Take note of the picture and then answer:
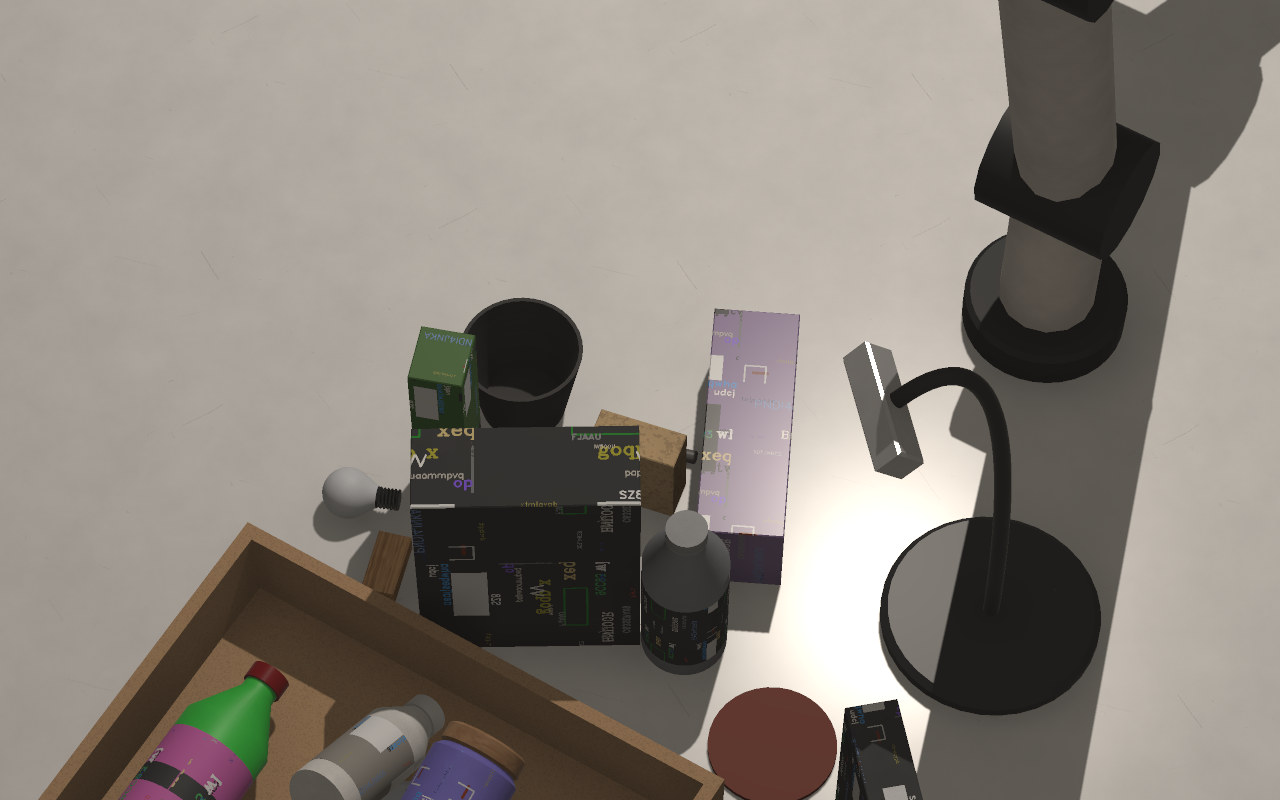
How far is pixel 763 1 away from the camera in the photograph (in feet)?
10.34

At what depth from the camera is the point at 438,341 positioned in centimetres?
276.8

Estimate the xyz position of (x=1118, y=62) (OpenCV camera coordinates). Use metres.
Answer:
(0.385, -0.272, 3.121)

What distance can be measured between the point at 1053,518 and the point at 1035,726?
0.17 m

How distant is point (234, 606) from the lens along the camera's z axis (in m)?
2.83

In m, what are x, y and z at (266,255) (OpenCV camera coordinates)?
(-0.291, -0.113, 3.020)

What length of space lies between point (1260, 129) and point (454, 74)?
0.65m

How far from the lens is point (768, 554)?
2.83m

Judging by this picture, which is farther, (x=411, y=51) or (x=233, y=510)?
(x=411, y=51)

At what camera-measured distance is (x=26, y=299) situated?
3.00 m

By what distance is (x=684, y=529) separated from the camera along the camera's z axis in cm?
270.9

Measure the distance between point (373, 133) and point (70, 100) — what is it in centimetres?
24.5

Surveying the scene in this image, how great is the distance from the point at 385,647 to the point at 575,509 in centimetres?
23.0

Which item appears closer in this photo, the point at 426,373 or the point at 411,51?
the point at 426,373

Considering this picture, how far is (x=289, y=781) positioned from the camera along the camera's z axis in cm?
277.9

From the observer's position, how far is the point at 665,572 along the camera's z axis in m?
2.73
